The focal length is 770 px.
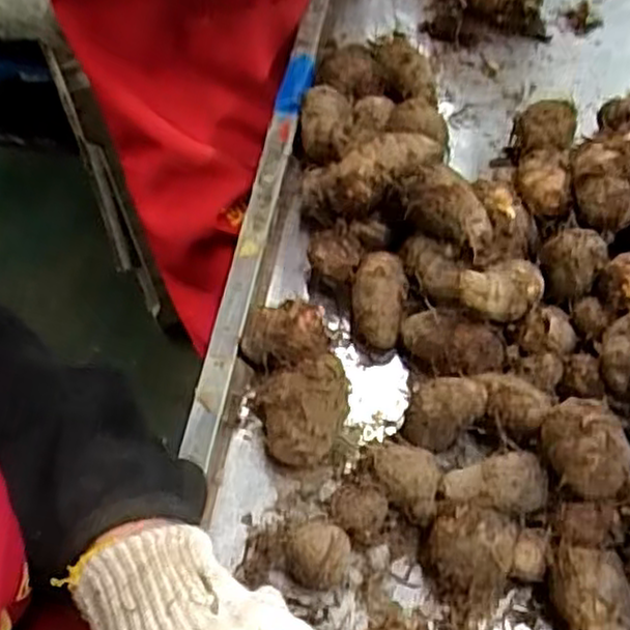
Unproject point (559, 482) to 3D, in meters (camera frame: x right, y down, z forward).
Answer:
(0.141, 0.097, 0.433)

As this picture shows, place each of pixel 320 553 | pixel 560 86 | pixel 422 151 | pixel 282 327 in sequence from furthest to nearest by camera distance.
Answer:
1. pixel 560 86
2. pixel 422 151
3. pixel 282 327
4. pixel 320 553

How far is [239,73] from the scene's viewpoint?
28.70 inches

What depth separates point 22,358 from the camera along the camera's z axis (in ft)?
1.070

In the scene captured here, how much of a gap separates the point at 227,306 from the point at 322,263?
73mm

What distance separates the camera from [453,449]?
0.496 m

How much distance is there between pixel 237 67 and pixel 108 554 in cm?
55.5

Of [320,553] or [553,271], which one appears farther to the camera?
[553,271]

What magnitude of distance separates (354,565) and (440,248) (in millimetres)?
224

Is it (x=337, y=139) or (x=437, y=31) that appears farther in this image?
(x=437, y=31)

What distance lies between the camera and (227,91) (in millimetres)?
753

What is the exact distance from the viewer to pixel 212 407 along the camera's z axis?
496 millimetres

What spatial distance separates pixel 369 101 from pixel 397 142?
96 millimetres

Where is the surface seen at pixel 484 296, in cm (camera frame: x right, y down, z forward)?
(10.6, -1.1, 47.9)

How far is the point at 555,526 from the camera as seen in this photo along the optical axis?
440 mm

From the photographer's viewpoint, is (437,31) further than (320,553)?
Yes

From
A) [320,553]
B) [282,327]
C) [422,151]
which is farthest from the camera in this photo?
[422,151]

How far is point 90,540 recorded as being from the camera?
272mm

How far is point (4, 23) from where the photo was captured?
105.4 centimetres

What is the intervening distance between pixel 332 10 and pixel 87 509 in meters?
0.627

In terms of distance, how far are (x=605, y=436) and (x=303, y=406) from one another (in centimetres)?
17.5

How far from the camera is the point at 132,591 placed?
0.261 m

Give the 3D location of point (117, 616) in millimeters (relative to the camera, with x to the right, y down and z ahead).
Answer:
(-68, 103, 260)
